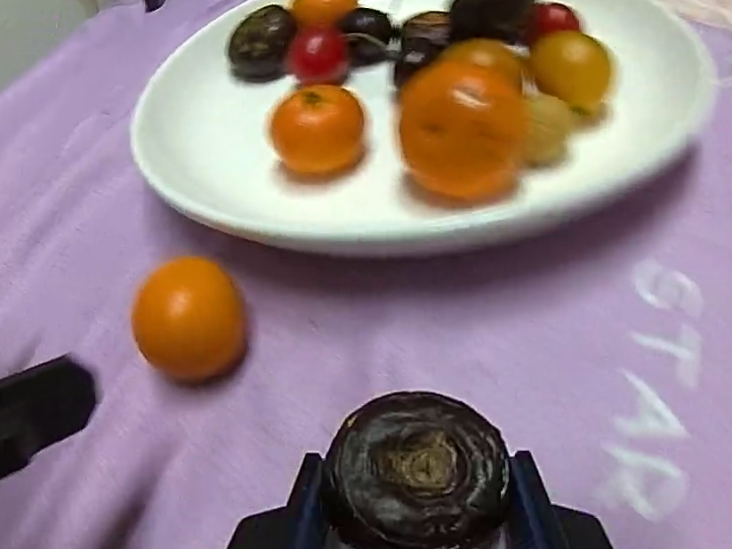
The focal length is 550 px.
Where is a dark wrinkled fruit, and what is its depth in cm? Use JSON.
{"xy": [417, 470], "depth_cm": 10.8}
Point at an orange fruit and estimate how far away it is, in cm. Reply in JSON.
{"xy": [189, 317], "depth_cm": 14.3}
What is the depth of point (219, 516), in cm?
13.5
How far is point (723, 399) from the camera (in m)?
0.14
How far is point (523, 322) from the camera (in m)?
0.16
